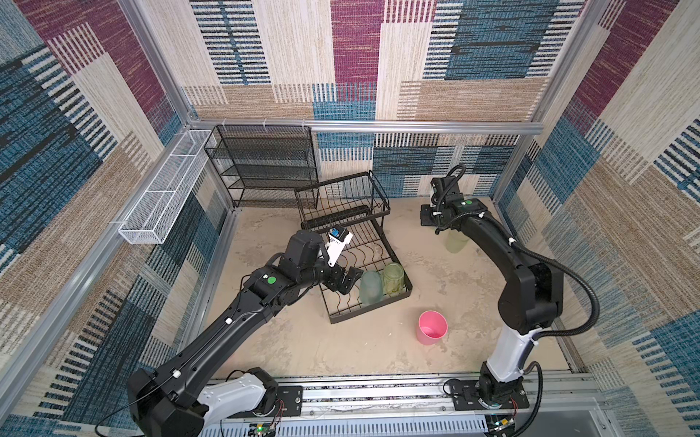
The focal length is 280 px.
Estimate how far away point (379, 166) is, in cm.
114.9
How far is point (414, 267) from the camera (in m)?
1.018
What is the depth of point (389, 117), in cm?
97.8
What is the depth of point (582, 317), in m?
0.816
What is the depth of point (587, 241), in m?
0.787
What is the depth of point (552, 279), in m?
0.497
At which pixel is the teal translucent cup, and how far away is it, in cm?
(371, 286), 83.2 cm
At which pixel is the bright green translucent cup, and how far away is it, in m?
(393, 272), 0.891 m
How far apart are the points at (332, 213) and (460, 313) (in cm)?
60.5
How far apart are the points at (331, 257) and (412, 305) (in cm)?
40.7
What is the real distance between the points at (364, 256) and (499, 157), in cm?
67.8
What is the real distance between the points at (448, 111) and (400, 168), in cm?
28.6
